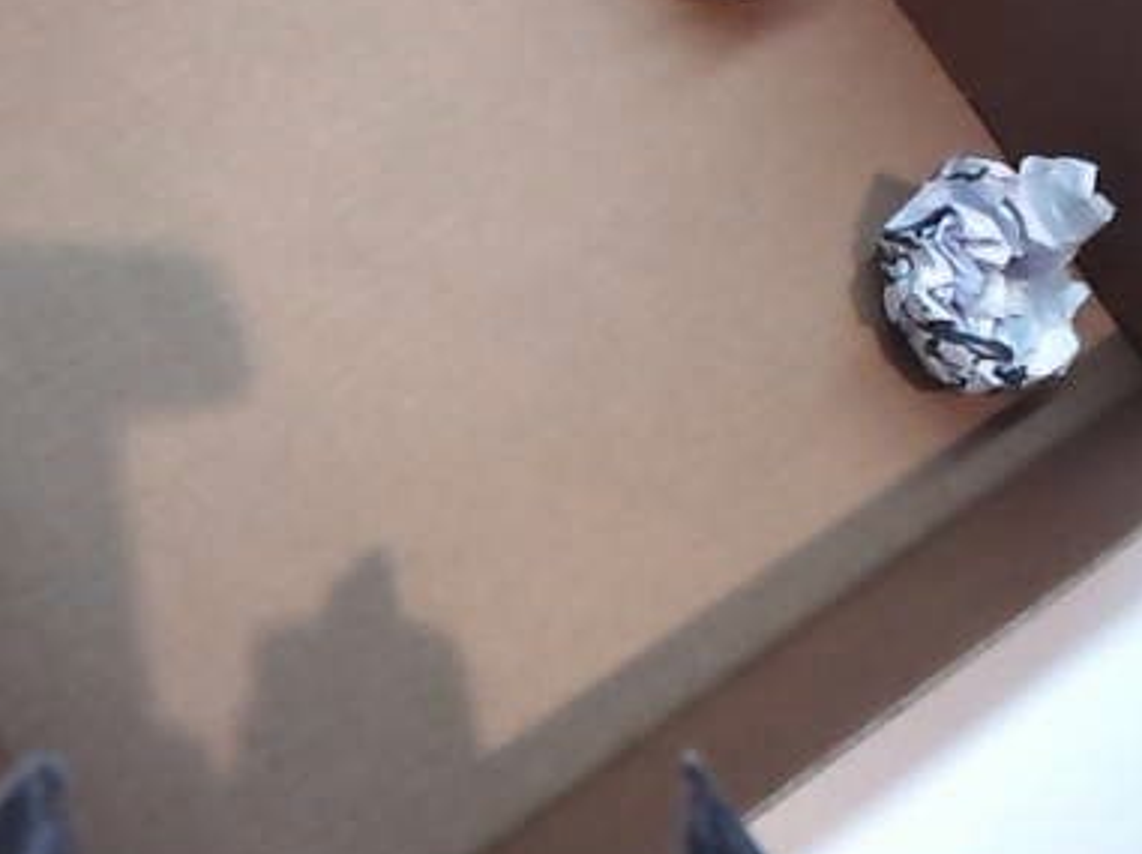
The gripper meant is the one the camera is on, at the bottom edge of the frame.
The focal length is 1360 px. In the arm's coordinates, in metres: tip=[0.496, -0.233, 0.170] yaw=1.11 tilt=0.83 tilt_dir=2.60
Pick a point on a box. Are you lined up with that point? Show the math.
Box: pixel (232, 322)
Spot straight below the gripper: (360, 768)
Error right in the picture ≈ -0.026 m
Error up in the picture ≈ 0.070 m
Picture right, in the arm's axes = (cos(yaw), sin(yaw)) = (cos(1.11), sin(1.11)) = (0.445, 0.896)
Picture up, in the arm's axes = (-sin(yaw), cos(yaw)) = (-0.896, 0.445)
Move = error right * picture right + error up * picture up = -0.026 * (0.445, 0.896) + 0.070 * (-0.896, 0.445) = (-0.074, 0.008) m
Goal = tip + move = (0.496, -0.233) + (-0.074, 0.008) = (0.422, -0.225) m
Distance to move = sqrt((-0.074)^2 + 0.008^2) = 0.074 m
Lined up (within 0.02 m)? 0.074 >= 0.02, so no
